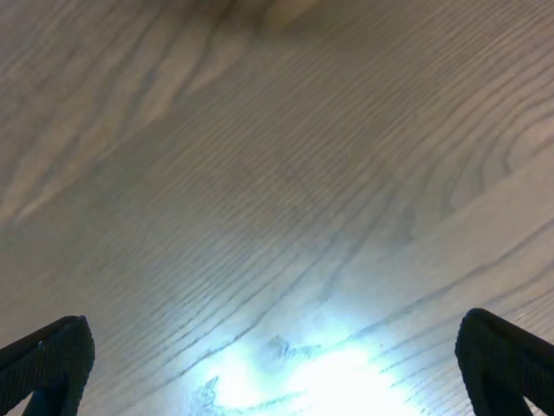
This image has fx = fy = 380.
The point at (459, 96) appears at a camera distance of 26.7 cm.
The point at (239, 243) appears at a camera distance of 27.4 cm.
The point at (517, 135) appears at a camera distance of 27.1 cm.
